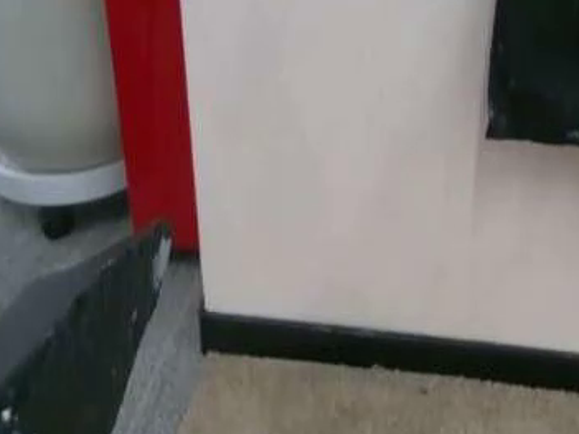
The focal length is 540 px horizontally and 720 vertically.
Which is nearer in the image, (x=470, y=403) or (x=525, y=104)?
(x=525, y=104)

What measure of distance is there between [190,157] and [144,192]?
0.099m

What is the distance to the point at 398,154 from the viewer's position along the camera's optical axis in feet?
2.192

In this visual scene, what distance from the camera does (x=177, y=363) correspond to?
2.688 ft

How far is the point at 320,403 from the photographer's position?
75.2 cm

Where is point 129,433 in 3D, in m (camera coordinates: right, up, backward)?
(-0.215, -0.221, -0.744)

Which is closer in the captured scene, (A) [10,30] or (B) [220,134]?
(B) [220,134]

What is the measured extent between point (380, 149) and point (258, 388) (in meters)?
0.316

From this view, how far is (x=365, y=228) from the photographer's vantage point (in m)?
0.717

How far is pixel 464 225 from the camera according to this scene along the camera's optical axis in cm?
68.6

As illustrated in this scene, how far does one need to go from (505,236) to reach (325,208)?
24.1 centimetres

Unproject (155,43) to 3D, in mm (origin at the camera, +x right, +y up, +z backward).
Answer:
(-195, 192, -818)

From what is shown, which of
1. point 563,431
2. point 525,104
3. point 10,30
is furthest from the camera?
point 10,30

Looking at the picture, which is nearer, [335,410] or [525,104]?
[525,104]

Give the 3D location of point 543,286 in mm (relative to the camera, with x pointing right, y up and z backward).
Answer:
(348, -71, -697)

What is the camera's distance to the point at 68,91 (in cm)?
93.7

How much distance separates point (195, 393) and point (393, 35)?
0.461 meters

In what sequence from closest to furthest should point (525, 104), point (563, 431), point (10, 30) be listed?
point (525, 104)
point (563, 431)
point (10, 30)

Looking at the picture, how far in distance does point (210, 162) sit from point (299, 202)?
12.4cm

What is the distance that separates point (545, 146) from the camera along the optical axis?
62.7cm

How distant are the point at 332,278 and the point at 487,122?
0.274m

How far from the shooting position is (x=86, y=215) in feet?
3.670

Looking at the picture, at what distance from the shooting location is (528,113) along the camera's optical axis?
1.878 ft
